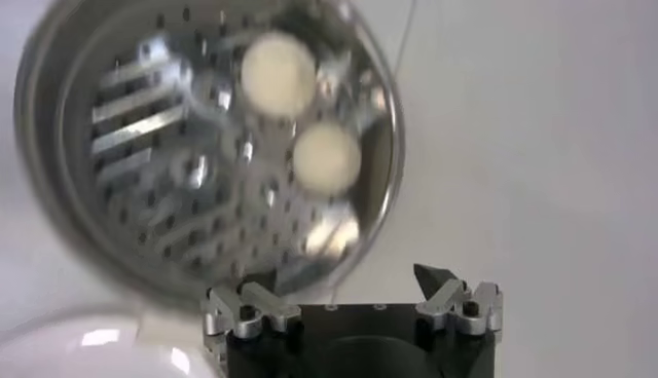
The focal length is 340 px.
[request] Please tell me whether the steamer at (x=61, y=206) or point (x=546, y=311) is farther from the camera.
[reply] Point (x=546, y=311) is the more distant one.
